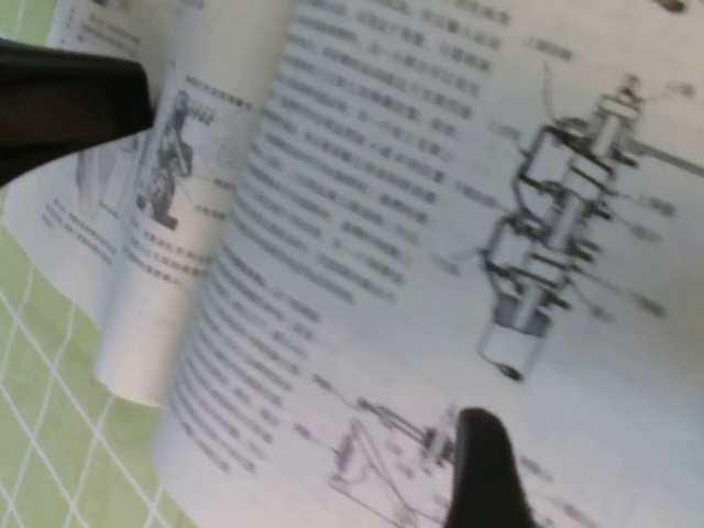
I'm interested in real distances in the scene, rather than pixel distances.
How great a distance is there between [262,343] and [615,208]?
0.102 m

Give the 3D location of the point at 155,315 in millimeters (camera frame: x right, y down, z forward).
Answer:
(-64, 12, 222)

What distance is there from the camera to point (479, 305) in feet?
0.501

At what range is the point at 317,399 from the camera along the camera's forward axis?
17.9 cm

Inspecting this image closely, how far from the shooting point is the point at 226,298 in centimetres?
20.4

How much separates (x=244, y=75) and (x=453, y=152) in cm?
7.7

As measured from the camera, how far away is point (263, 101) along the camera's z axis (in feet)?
0.659

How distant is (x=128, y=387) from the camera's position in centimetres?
23.0

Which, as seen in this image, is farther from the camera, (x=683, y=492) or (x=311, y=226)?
(x=311, y=226)

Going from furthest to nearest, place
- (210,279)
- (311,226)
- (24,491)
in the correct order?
1. (24,491)
2. (210,279)
3. (311,226)

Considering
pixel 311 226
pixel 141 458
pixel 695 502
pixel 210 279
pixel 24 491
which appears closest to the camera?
pixel 695 502

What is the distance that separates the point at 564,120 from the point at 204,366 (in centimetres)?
12.7

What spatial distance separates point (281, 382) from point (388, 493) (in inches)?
1.70

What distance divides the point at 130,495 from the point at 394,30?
0.687 ft

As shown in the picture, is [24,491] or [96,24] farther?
[24,491]

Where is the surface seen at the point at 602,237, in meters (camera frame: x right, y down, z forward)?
(0.052, -0.009, 0.139)

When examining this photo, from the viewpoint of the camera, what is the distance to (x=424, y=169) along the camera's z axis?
162 millimetres

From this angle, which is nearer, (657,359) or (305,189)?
(657,359)

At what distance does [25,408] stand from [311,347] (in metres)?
0.221

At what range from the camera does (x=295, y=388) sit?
183mm

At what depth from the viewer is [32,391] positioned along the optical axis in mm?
332

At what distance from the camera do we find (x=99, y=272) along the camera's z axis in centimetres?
25.7

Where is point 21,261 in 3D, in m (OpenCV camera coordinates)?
(-0.171, -0.010, 0.349)
